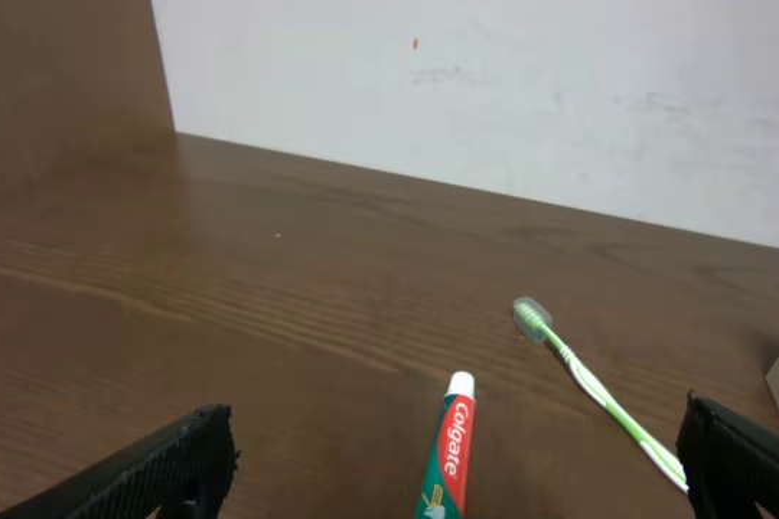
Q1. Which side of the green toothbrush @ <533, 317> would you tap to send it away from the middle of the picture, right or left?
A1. Left.

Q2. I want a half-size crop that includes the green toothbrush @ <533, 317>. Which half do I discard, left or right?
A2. Left.

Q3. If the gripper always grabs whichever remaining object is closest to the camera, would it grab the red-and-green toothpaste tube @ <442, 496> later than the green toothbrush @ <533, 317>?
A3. No.

